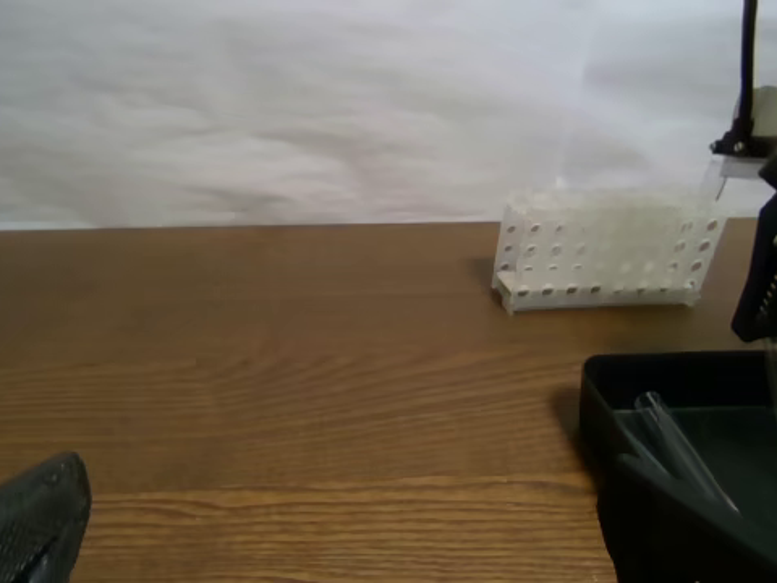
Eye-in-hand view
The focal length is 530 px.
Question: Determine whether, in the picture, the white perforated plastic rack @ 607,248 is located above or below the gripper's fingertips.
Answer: Above.

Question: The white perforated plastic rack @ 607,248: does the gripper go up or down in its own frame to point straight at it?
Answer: Down.

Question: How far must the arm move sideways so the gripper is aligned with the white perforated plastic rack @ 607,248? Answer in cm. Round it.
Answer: 21 centimeters right.

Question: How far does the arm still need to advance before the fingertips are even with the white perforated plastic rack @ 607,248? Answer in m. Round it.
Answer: 0.36 meters.

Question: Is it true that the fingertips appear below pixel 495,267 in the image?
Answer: Yes.

